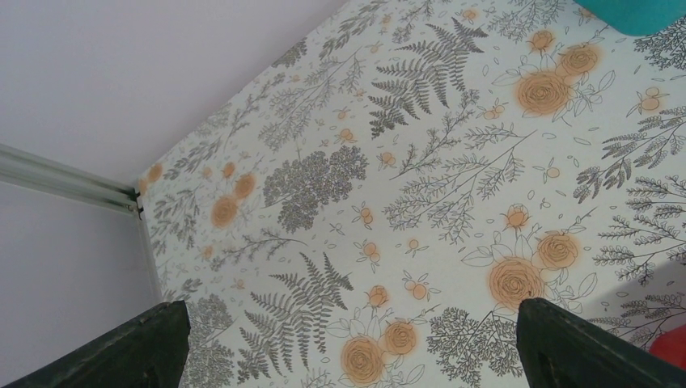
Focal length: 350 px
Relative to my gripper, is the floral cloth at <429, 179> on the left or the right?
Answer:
right
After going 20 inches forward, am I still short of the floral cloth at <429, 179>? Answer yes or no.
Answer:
no
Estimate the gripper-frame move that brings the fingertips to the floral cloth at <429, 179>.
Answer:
right: 3.0 inches, then down: 2.3 inches, then forward: 9.3 inches
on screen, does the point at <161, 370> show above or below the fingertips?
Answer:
below
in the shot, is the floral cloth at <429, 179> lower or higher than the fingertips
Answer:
higher
